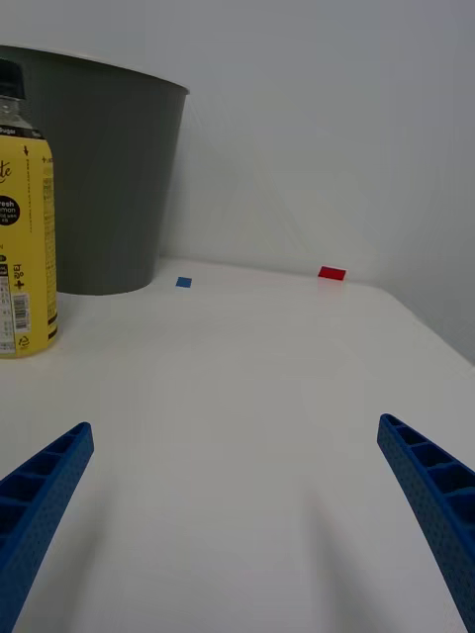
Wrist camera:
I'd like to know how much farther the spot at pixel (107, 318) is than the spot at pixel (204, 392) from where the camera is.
Just about 3.4 inches.

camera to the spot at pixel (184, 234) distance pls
About 23.8 inches.

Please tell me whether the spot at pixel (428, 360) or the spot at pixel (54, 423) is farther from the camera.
The farther one is the spot at pixel (428, 360).

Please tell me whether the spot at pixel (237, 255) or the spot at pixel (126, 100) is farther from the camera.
The spot at pixel (237, 255), by depth.

